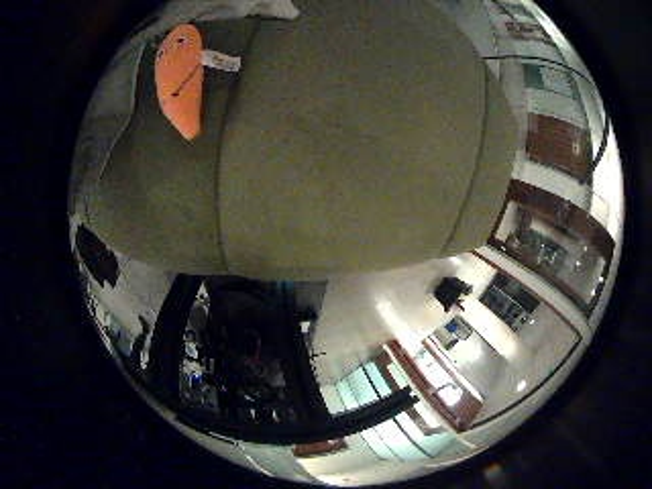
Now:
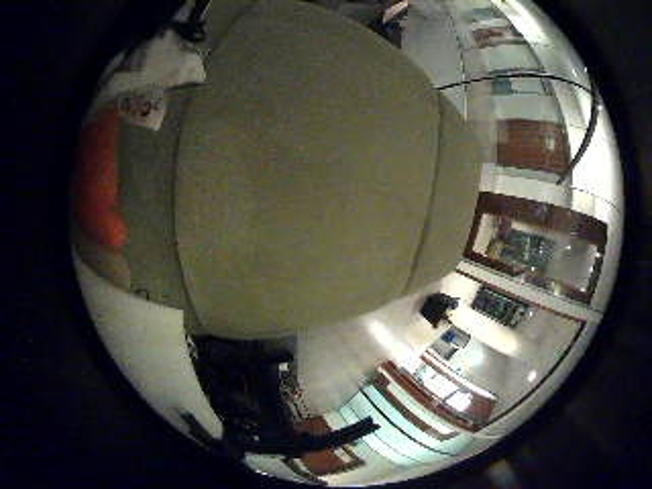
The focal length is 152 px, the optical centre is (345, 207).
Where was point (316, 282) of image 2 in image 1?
[377, 206]
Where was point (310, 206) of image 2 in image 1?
[386, 114]
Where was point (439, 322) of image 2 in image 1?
[451, 306]
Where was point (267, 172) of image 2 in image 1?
[350, 69]
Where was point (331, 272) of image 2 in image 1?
[393, 197]
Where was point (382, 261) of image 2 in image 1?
[436, 202]
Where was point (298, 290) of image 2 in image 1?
[357, 213]
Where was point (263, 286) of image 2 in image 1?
[322, 199]
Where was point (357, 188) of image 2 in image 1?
[426, 112]
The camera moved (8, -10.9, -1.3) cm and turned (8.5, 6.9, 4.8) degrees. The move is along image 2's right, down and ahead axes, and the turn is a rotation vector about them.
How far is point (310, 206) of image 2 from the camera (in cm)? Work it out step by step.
Match in image 1: (386, 114)
Lens distortion: too large to triangulate
Depth by eye ≈ 23.7 cm
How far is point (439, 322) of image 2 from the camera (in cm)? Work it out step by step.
Match in image 1: (451, 306)
Lens distortion: too large to triangulate
Depth by eye ≈ 136.3 cm
